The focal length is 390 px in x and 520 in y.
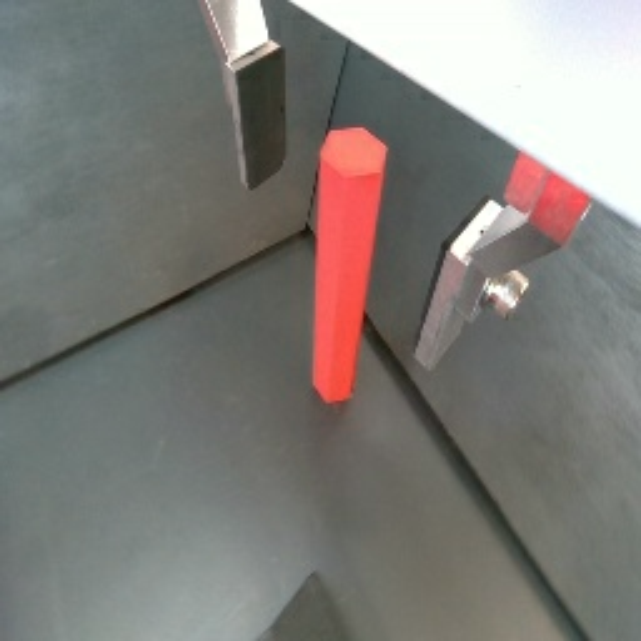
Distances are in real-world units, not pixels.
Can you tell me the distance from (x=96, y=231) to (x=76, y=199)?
0.87 inches

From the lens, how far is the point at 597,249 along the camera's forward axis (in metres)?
0.24

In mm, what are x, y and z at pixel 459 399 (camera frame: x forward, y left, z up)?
(270, -101, -39)

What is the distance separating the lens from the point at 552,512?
23.1 cm

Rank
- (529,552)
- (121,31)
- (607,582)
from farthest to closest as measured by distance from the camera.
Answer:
(121,31)
(529,552)
(607,582)

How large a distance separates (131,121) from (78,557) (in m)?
0.24

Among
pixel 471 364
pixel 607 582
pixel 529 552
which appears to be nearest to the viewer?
pixel 607 582

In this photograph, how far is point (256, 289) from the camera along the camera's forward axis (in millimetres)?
345

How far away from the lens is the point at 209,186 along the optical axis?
0.33 m

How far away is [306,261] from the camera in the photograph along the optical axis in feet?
1.20

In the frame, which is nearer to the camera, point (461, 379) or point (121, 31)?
point (461, 379)

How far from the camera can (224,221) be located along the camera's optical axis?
341 millimetres

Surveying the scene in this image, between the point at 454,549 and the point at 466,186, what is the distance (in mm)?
188

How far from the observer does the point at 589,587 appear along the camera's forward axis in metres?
0.22

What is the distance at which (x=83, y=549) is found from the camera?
239mm

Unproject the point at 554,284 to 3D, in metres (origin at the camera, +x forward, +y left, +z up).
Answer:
(0.246, -0.153, 0.019)

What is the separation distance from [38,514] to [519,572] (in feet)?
1.00

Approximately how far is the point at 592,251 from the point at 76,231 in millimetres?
356

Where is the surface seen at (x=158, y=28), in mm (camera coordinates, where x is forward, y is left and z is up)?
(308, 122, 176)

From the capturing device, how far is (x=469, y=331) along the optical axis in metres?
0.27

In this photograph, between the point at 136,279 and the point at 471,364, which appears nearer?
the point at 471,364

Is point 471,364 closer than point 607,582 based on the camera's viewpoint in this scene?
No

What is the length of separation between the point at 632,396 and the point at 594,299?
0.05 m
